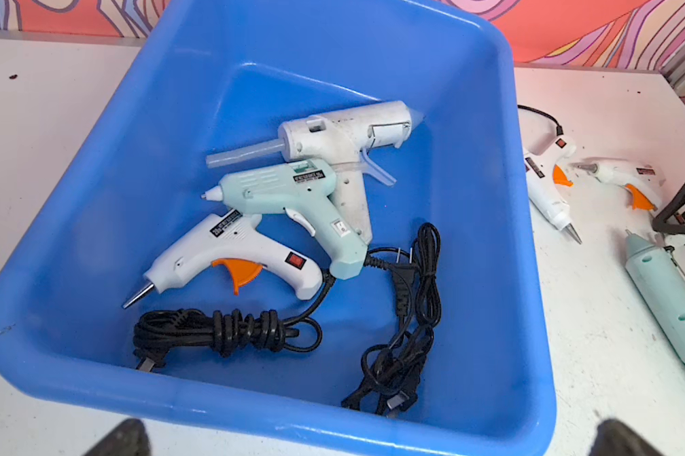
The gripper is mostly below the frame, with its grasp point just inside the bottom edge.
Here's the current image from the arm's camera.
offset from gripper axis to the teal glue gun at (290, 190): left: 0.066 m, then down: 0.089 m
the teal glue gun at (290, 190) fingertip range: 0.303 m
